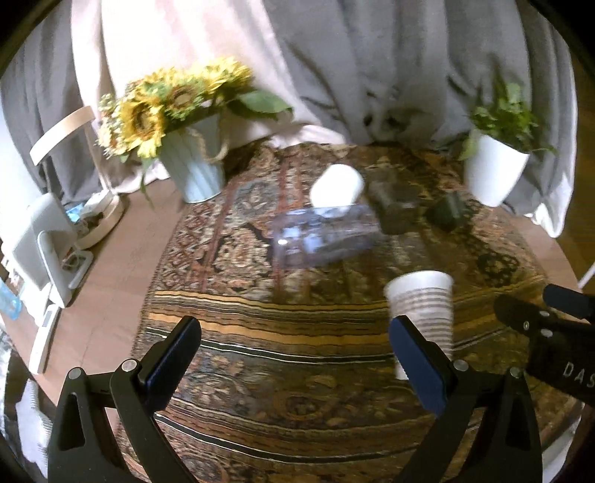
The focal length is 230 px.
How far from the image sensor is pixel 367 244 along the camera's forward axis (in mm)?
279

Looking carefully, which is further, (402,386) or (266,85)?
(266,85)

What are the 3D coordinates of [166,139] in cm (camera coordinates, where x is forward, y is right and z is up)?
(29.4, -20.7, 18.2)

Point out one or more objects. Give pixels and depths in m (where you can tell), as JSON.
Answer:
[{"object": "white cup", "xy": [337, 185], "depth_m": 0.321}, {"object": "clear plastic bottle", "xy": [324, 237]}]

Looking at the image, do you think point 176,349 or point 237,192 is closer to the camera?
point 176,349

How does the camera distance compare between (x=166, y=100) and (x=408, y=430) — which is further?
(x=166, y=100)

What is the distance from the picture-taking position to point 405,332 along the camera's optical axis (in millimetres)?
88

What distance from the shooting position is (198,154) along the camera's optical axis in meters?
0.341

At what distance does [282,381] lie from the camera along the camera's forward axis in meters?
0.199

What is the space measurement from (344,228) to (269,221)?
0.144 meters

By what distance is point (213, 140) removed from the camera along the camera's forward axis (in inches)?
13.61

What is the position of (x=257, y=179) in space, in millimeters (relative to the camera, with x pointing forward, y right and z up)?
(456, -77, 153)

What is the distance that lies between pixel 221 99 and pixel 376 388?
0.509 metres

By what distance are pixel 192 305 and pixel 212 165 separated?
0.834 feet

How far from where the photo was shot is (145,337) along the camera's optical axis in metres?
0.234

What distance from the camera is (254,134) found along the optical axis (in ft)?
1.502

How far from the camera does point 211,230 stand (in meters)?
0.359

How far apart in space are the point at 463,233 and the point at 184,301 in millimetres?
443
